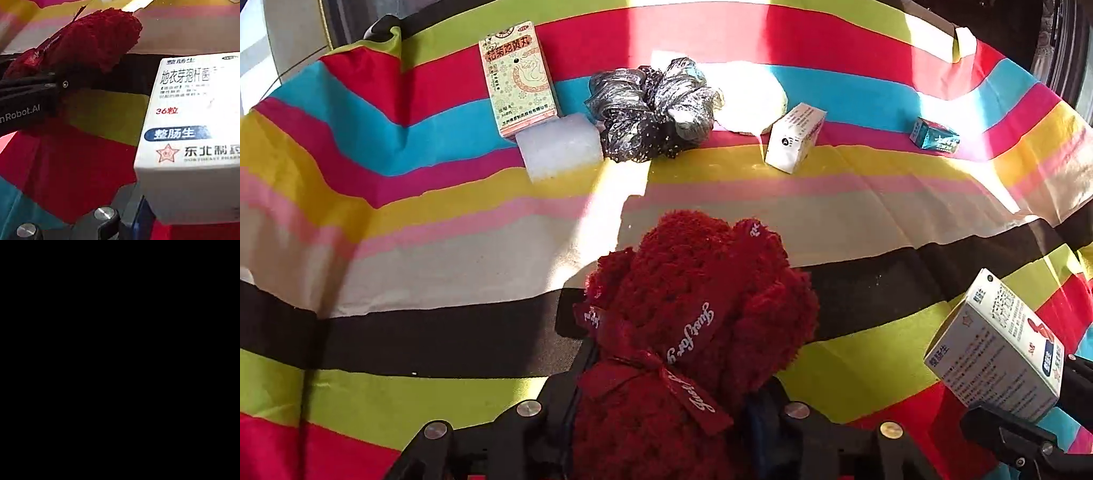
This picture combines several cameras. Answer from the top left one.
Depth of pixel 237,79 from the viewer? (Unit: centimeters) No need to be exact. Pixel 237,79 sits about 10cm away.
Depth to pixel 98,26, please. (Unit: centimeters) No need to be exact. I'd estimate 20cm.
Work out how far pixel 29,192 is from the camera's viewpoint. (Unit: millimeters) 204mm.
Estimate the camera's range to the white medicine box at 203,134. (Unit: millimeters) The white medicine box at 203,134 sits about 85mm away.
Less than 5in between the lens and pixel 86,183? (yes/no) no
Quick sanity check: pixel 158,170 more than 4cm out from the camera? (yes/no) yes
